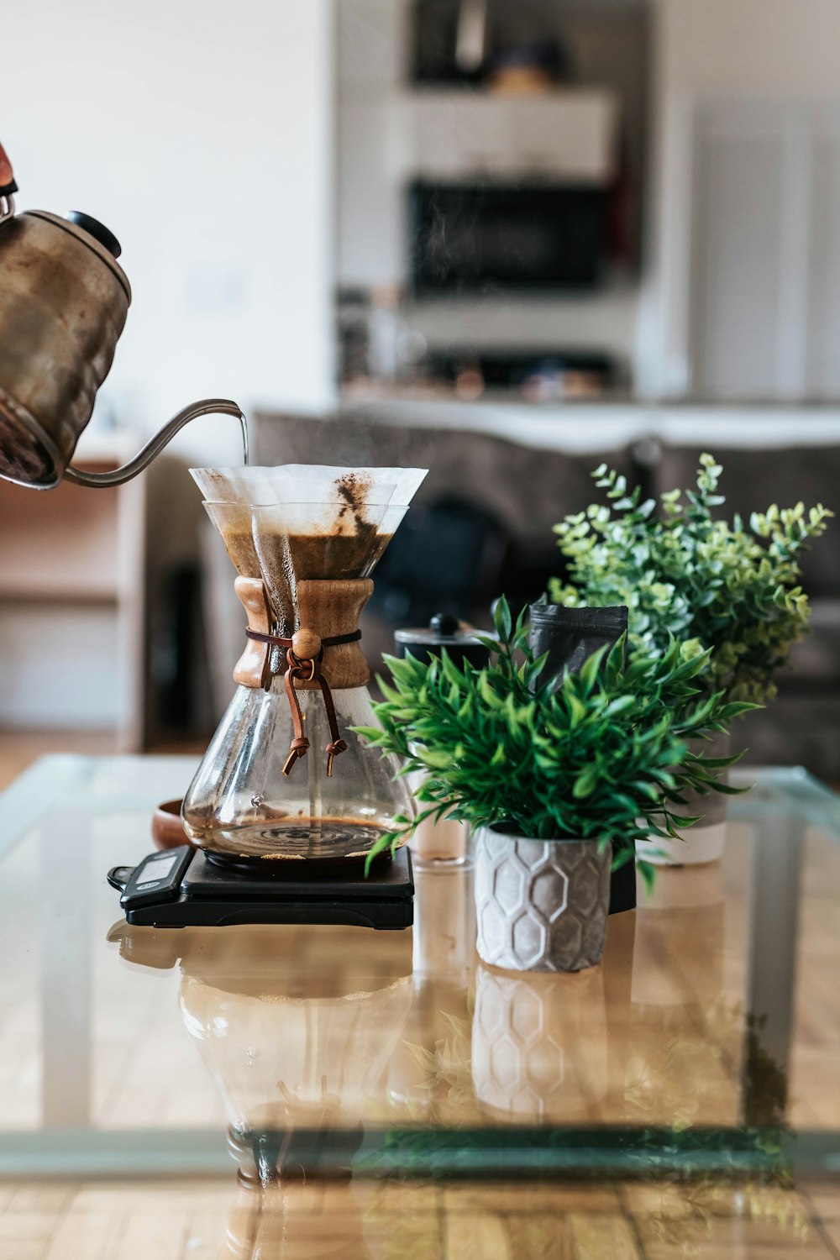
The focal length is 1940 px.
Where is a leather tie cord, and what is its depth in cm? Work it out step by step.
Pixel: (309, 677)
Endpoints: (291, 639), (328, 778)
Size in pixels = √((328 - 291)² + (778 - 639)²) = 144 px
Actual size ≈ 8.3 cm
Distance = focal length × actual size / size in pixels = 1940 × 8.3 / 144 = 111.8 cm
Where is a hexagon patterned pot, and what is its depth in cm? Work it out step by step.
Pixel: (540, 901)
Endpoints: (480, 831), (593, 965)
Size in pixels = √((593 - 480)² + (965 - 831)²) = 175 px
Actual size ≈ 9.6 cm
Distance = focal length × actual size / size in pixels = 1940 × 9.6 / 175 = 106.4 cm
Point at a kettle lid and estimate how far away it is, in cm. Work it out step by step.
Pixel: (88, 238)
Endpoints: (24, 211), (130, 285)
Size in pixels = √((130 - 24)² + (285 - 211)²) = 129 px
Actual size ≈ 6.9 cm
Distance = focal length × actual size / size in pixels = 1940 × 6.9 / 129 = 103.8 cm
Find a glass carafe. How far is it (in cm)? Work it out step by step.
Pixel: (300, 669)
Endpoints: (285, 866), (312, 469)
Size in pixels = √((312 - 285)² + (866 - 469)²) = 398 px
Actual size ≈ 23.2 cm
Distance = focal length × actual size / size in pixels = 1940 × 23.2 / 398 = 113.1 cm
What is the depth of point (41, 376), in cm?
96.5
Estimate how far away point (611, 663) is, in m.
1.070
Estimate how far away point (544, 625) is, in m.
1.128
